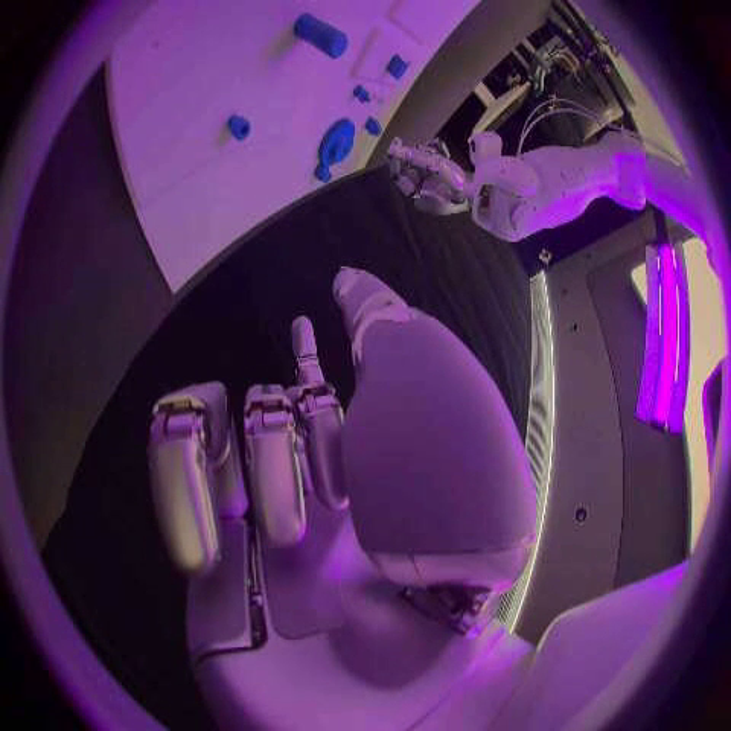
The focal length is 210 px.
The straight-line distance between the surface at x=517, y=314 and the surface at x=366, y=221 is 163.1 centimetres.
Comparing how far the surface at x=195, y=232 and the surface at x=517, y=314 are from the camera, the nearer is the surface at x=195, y=232.
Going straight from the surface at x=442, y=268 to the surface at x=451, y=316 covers 22.4 centimetres.
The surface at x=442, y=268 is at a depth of 105.5 centimetres.
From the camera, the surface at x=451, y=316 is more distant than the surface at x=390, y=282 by 19.3 centimetres.
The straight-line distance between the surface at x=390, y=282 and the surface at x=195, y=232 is 77.4 centimetres.
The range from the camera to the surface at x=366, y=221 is 82.6 centimetres.
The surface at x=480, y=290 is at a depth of 125.3 centimetres.
